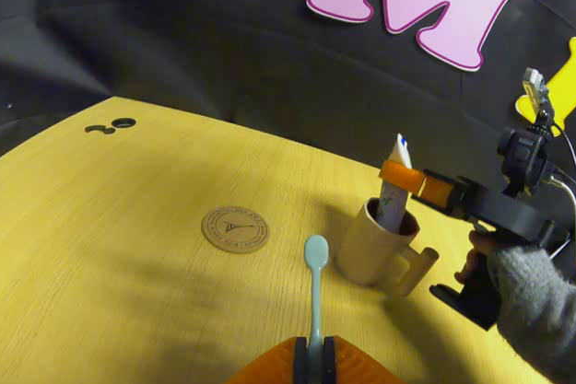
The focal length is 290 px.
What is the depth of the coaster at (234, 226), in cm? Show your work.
Actual size ≈ 9.2 cm
Edge pixels: (202, 229), (267, 229)
Apparent size = 267 − 202 = 65 px
Distance from the camera = focal length × actual size ÷ apparent size = 290 × 9.2 ÷ 65 = 41.0 cm
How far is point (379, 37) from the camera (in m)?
0.447
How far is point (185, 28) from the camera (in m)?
0.428
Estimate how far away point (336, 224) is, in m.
0.476
